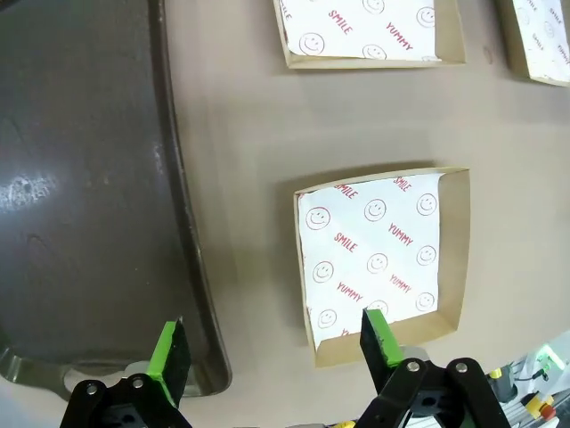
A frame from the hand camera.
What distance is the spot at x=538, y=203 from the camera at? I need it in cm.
26.2 cm
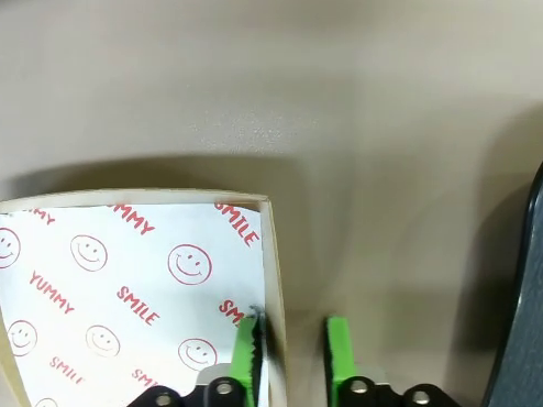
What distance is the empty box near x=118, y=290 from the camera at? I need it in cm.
15.3 cm
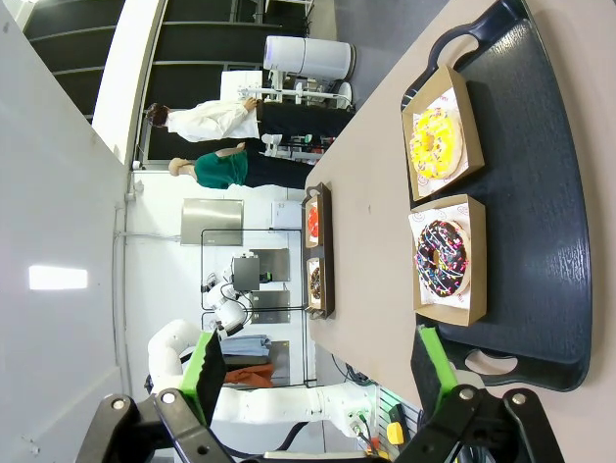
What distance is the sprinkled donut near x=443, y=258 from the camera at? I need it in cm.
39.8 cm
